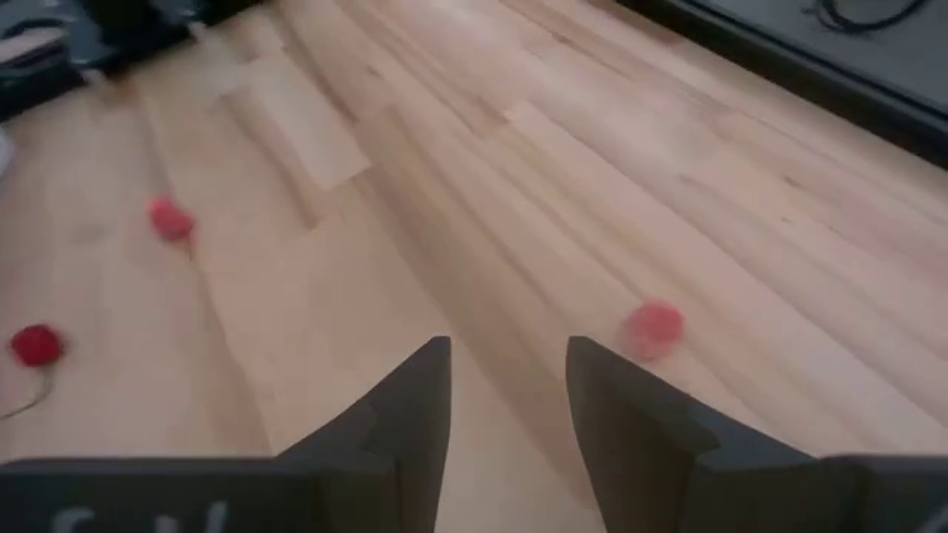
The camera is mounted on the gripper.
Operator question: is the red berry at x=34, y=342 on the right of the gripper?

nope

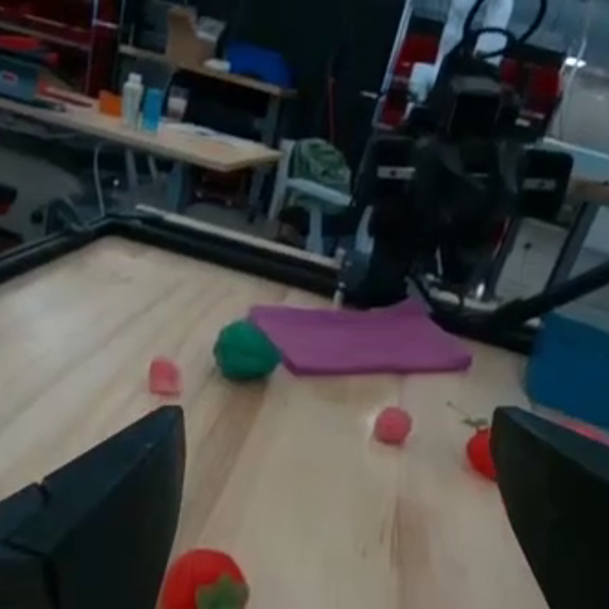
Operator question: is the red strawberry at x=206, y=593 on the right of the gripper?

nope

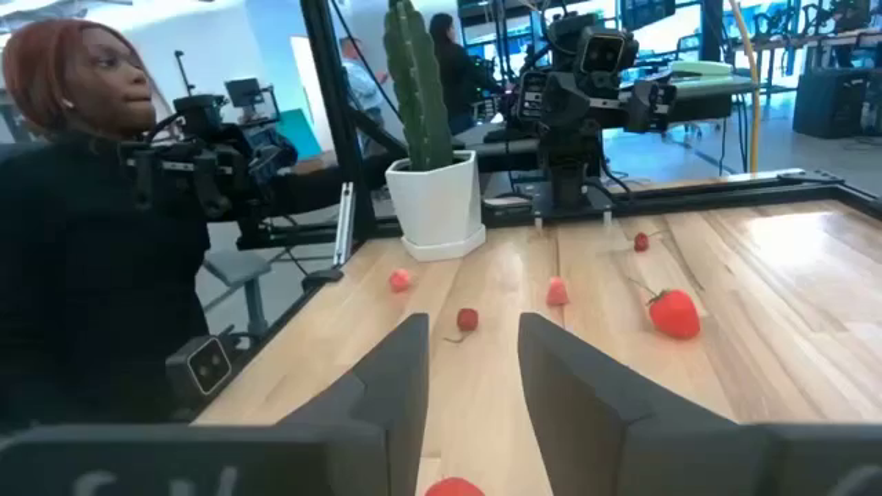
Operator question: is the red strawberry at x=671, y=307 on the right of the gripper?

yep

